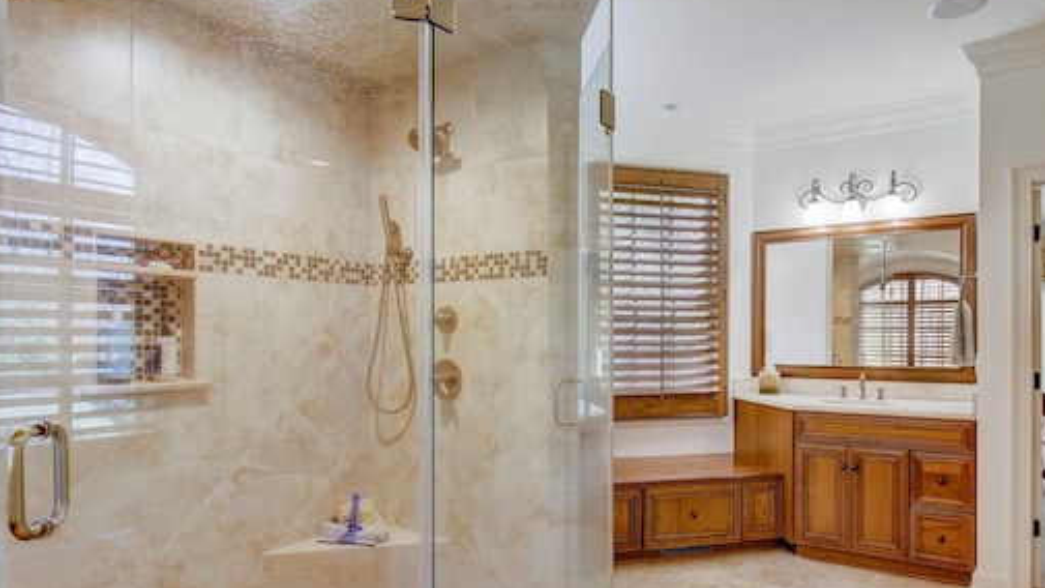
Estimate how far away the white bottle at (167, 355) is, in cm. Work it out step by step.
Edges: (168, 335), (169, 380)
Real span ≈ 15.9 cm
Span in the image = √((169 − 168)² + (380 − 335)²) = 45 px
Focal length ≈ 580 px
Depth = focal length × real span / span in the image = 580 × 15.9 / 45 = 204.9 cm
